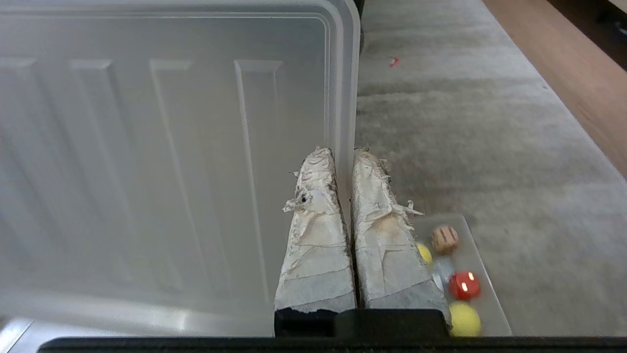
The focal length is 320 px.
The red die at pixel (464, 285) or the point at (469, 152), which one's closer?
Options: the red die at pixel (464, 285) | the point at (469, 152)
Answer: the red die at pixel (464, 285)
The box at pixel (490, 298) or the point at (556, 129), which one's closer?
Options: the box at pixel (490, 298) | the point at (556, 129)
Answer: the box at pixel (490, 298)
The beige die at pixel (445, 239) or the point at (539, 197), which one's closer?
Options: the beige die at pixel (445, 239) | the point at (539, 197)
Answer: the beige die at pixel (445, 239)
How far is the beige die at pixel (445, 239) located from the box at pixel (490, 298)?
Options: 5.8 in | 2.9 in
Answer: 5.8 in
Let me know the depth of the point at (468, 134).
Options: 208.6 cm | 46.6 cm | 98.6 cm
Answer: 98.6 cm
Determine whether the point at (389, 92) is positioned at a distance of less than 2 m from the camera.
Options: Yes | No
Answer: Yes
